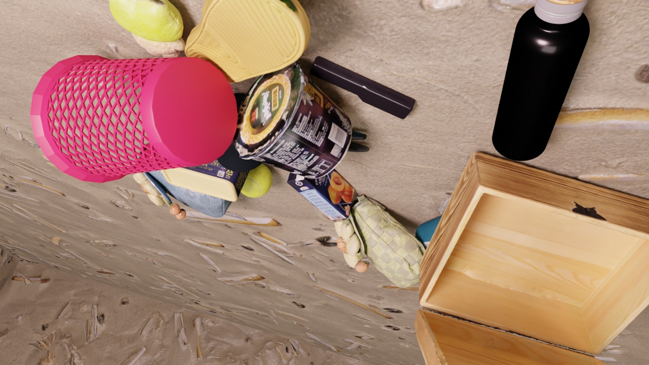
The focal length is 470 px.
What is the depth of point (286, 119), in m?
0.55
